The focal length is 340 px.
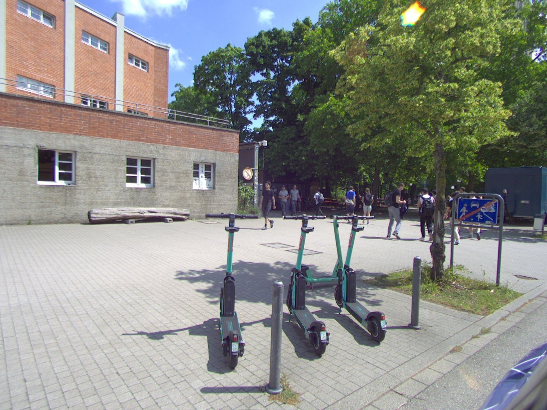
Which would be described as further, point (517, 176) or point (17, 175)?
point (517, 176)

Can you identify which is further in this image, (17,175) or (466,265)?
(17,175)

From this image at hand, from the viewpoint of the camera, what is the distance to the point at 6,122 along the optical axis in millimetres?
10244

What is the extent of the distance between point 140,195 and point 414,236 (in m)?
10.6

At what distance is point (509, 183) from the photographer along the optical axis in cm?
1939

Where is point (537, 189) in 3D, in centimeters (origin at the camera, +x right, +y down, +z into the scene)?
(1355, -76, 1852)

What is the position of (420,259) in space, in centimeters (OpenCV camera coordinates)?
(345, 124, 831)

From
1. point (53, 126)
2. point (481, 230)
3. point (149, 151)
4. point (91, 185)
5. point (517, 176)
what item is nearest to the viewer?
point (53, 126)

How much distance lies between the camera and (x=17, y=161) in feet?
34.5

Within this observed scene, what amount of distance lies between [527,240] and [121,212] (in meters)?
15.0

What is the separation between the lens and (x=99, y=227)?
10.8m

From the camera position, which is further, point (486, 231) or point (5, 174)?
point (486, 231)

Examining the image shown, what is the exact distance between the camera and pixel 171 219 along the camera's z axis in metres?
13.5

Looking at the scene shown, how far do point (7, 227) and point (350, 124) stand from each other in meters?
10.2

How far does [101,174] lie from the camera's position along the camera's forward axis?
1224 centimetres

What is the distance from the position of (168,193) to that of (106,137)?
3.21 metres

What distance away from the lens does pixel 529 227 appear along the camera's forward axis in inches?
683

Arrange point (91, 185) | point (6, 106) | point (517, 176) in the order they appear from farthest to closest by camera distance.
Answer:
point (517, 176)
point (91, 185)
point (6, 106)

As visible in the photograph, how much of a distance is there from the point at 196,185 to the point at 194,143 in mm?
1816

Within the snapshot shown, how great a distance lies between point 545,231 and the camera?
15610mm

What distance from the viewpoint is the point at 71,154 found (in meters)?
11.7

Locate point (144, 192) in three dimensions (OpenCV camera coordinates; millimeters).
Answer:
(-5212, -501, 13381)

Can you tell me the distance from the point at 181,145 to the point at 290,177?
51.4ft
